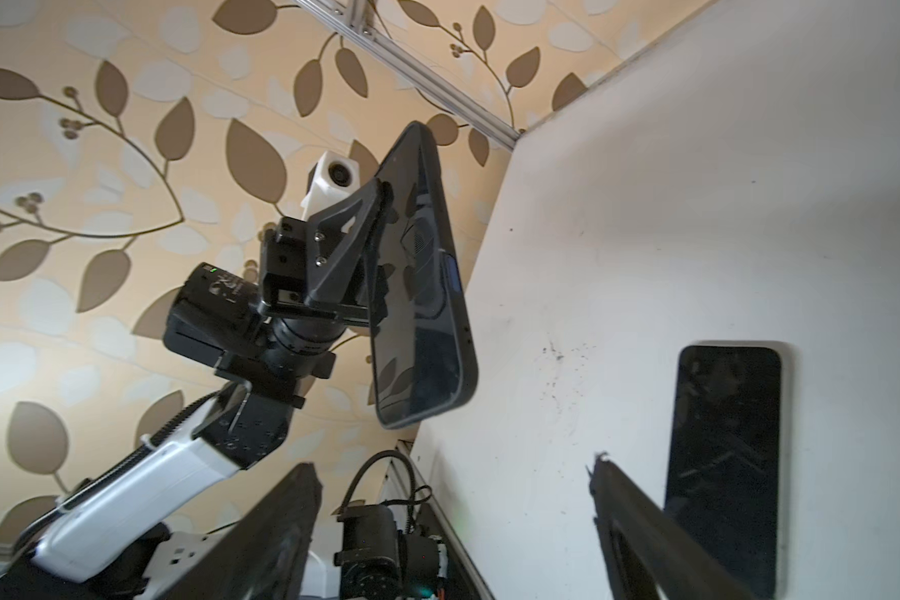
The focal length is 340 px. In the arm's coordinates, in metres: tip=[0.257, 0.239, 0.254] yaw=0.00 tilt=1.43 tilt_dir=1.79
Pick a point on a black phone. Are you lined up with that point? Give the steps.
Black phone: at (423, 353)
Where the gripper would land if it went straight down: (835, 581)
Gap right in the picture ~ -0.027 m
Gap up in the picture ~ 0.062 m
Picture right, in the arm's axes = (cos(yaw), sin(yaw)) = (cos(0.00), sin(0.00)) = (1.000, 0.000)
Picture up, in the arm's axes = (-sin(yaw), cos(yaw)) = (0.000, 1.000)
Move = gap right * picture right + gap up * picture up = -0.027 * (1.000, 0.000) + 0.062 * (0.000, 1.000) = (-0.027, 0.062) m
Goal = tip + move = (0.257, 0.239) + (-0.027, 0.062) = (0.230, 0.301) m
Distance to move = sqrt((-0.027)**2 + 0.062**2) = 0.068 m
Lined up (within 0.02 m)? 0.068 >= 0.02, so no
